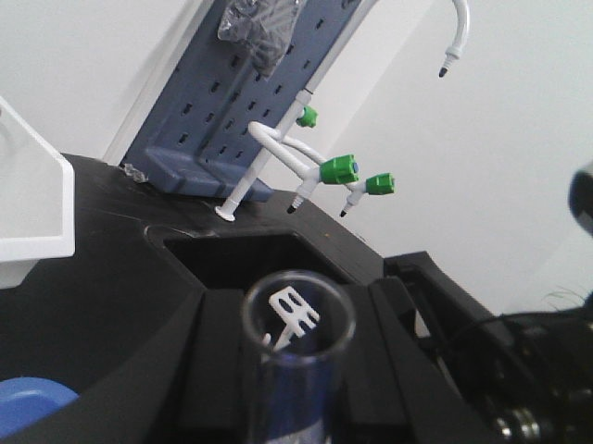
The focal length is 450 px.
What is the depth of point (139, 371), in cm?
8.1
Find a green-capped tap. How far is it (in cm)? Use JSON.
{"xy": [340, 170], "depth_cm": 65.1}
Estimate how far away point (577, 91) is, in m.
1.208
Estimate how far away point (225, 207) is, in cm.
86.6
